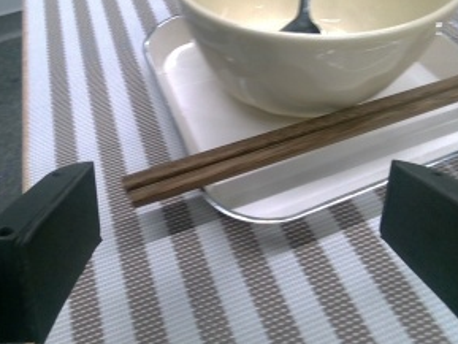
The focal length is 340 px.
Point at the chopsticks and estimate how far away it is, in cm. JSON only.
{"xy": [335, 124], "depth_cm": 14.7}
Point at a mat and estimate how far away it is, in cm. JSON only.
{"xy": [224, 284], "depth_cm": 13.3}
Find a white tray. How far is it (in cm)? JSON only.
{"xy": [373, 165], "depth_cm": 15.6}
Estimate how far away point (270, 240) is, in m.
0.141
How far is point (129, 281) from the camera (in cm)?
13.6
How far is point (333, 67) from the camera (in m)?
0.119
